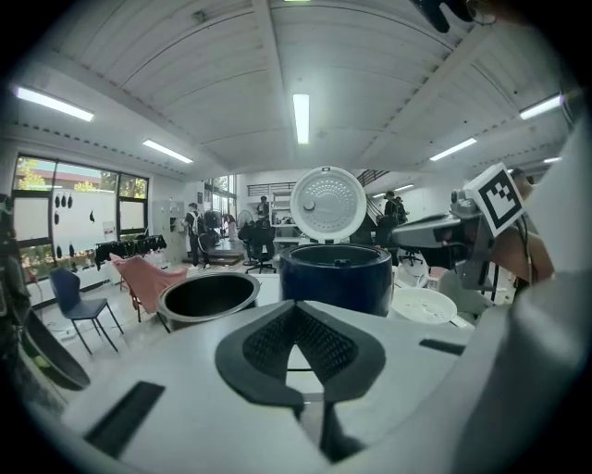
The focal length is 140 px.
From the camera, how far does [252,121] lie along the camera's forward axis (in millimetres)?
2048

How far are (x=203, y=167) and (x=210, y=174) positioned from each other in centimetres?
35.5

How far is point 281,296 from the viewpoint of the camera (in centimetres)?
31.6

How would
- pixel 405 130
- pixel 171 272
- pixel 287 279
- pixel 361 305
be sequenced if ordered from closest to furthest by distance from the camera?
pixel 361 305, pixel 287 279, pixel 171 272, pixel 405 130

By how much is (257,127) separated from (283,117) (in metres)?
0.555

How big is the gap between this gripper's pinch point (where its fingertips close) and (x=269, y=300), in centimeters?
46.6

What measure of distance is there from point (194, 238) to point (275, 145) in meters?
3.001

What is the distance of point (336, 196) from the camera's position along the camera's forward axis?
49.3 cm

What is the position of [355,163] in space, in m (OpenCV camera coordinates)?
(1.793, -2.123, 3.757)

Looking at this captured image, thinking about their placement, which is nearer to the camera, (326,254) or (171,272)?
(326,254)

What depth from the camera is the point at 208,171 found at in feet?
12.479

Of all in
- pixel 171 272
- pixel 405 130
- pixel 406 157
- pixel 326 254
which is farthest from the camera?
pixel 406 157

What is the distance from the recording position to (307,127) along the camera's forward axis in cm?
186.8

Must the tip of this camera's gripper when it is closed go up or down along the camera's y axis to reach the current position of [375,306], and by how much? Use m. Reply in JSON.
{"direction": "down", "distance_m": 0.086}

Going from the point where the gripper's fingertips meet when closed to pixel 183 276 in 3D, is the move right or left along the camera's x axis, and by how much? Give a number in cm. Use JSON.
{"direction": "left", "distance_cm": 133.1}

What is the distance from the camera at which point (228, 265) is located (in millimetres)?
3485

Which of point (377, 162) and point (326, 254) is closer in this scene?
point (326, 254)

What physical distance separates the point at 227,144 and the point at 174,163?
6.270 feet

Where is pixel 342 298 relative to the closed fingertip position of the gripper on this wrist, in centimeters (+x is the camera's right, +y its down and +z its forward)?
(7.4, 6.0, 11.6)

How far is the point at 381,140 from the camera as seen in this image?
2.456 meters

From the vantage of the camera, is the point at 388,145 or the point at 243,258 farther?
the point at 243,258

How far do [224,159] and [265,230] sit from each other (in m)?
2.550

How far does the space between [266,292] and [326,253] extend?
0.329 m

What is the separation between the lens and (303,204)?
1.654ft

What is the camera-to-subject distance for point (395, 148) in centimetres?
283.7

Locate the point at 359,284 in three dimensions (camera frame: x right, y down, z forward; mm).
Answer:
(111, 88, 224)

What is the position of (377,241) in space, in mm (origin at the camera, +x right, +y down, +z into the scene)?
(1323, 115, 2071)
